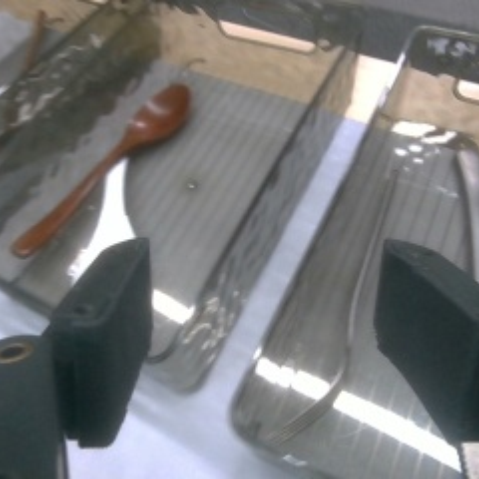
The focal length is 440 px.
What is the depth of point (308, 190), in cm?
30.2
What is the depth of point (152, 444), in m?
0.233
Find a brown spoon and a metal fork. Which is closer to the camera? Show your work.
Brown spoon: at (110, 166), depth ≈ 31.3 cm
Metal fork: at (336, 390), depth ≈ 23.4 cm
Compare the depths: 23.4 < 31.3
Closer to the camera: metal fork
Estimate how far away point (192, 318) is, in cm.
18.5
